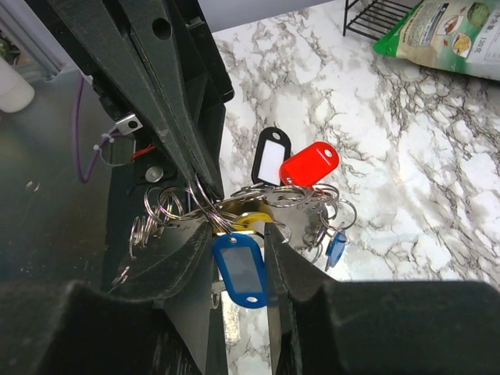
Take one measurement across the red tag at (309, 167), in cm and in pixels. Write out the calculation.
Physical span ≈ 2.1 cm
Edge pixels: (300, 152), (318, 180)
Apparent span = √((318 − 300)² + (180 − 152)²) = 33 px
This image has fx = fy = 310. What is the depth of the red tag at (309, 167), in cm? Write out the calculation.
Distance = focal length × physical span / apparent span = 310 × 2.1 / 33 = 19.7 cm
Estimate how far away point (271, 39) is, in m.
0.602
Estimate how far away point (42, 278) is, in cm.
43.1
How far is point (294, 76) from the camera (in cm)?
54.0
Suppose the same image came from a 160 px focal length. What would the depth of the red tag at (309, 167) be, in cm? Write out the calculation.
Distance = focal length × physical span / apparent span = 160 × 2.1 / 33 = 10.2 cm
